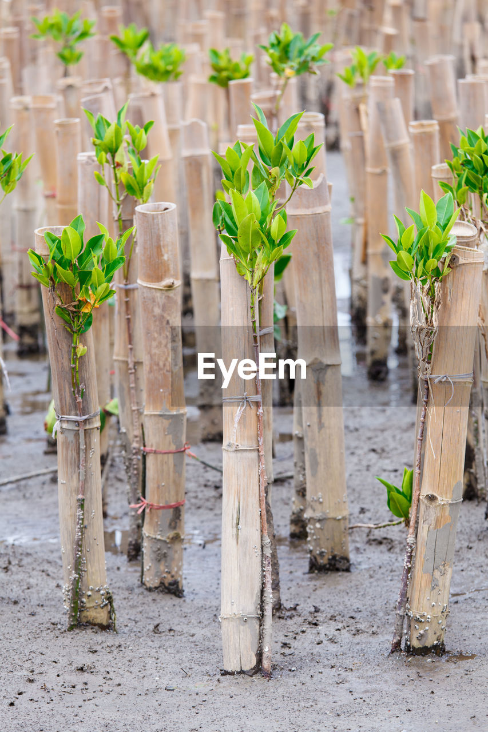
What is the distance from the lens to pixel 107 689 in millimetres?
2037

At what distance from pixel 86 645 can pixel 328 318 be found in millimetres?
1150

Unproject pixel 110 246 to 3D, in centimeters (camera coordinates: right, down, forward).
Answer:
(-33, -30, 210)

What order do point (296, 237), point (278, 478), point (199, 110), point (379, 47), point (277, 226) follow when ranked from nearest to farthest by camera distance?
point (277, 226)
point (296, 237)
point (278, 478)
point (199, 110)
point (379, 47)

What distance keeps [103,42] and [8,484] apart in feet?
13.0

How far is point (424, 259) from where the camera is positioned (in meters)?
1.94

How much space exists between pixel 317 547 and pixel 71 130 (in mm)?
1841

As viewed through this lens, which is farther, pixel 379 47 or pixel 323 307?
pixel 379 47

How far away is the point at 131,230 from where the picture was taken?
2221 mm

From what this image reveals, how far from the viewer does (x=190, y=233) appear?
143 inches

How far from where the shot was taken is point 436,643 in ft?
7.01

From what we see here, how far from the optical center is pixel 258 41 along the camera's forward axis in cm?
670

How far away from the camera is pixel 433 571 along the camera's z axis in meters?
2.10

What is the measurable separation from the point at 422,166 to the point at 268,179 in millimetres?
1420

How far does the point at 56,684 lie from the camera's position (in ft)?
6.72

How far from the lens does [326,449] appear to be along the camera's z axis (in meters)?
2.60

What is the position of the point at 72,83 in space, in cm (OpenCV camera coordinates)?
(-91, -150, 447)

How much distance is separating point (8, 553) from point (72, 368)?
39.3 inches

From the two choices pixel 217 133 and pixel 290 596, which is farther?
pixel 217 133

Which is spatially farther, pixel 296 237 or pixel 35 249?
pixel 296 237

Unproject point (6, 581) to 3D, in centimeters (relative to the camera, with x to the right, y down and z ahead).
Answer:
(-73, 67, 260)

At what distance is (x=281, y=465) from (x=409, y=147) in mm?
1470

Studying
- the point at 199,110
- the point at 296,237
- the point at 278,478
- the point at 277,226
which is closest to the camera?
the point at 277,226
